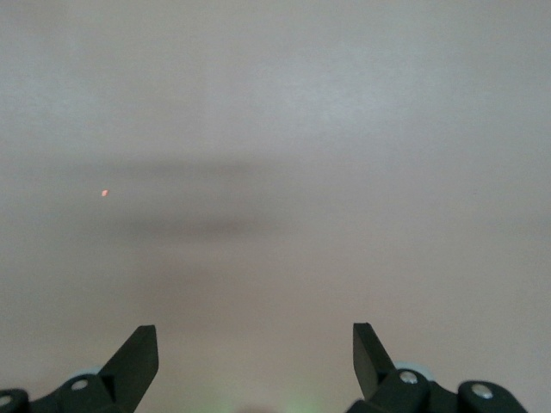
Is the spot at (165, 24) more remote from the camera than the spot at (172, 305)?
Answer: no
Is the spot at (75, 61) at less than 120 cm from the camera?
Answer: yes
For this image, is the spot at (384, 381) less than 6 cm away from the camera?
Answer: no
